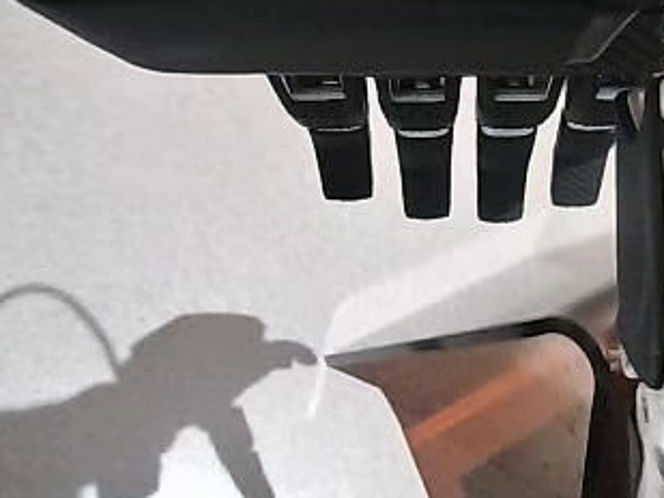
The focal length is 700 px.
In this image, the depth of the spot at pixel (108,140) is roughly six hundred forty-three millimetres.
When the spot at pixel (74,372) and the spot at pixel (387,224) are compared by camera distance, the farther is the spot at pixel (387,224).
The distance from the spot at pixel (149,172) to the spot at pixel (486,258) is three hundred seventeen millimetres.
